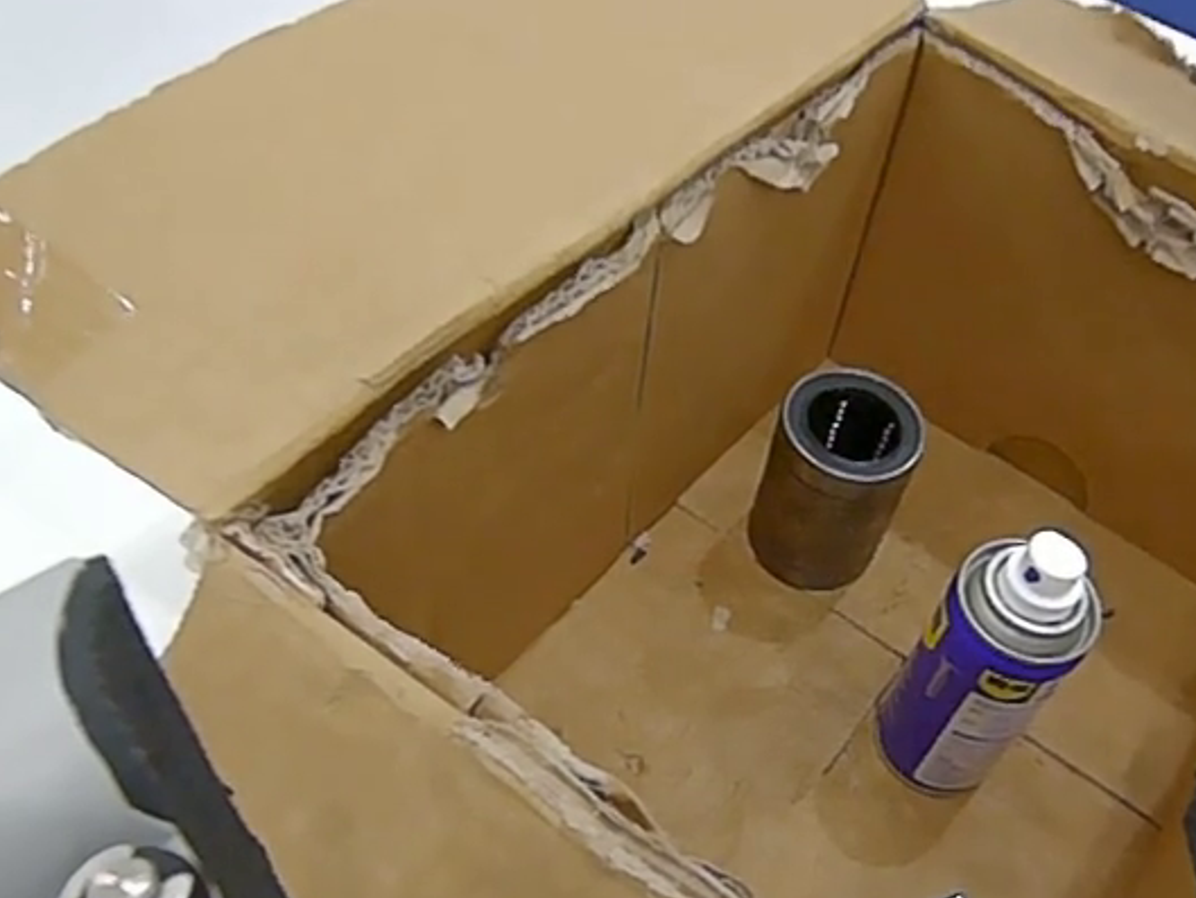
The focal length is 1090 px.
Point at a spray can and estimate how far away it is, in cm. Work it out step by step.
Pixel: (1011, 627)
Opposite edges: (929, 621), (1048, 696)
Span in the image = sqrt((1048 - 929)^2 + (696 - 621)^2) = 141 px
Actual span: about 4.0 cm
Depth = focal length * actual span / span in the image = 1090 * 4.0 / 141 = 30.9 cm
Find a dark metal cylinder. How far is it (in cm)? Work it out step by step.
Pixel: (851, 437)
Opposite edges: (783, 583), (875, 376)
Span in the image = sqrt((875 - 783)^2 + (583 - 376)^2) = 227 px
Actual span: about 8.4 cm
Depth = focal length * actual span / span in the image = 1090 * 8.4 / 227 = 40.3 cm
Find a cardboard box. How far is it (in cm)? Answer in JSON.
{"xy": [457, 288], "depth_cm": 25.2}
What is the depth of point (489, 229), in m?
0.265
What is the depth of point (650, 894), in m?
0.185
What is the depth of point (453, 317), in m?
0.248
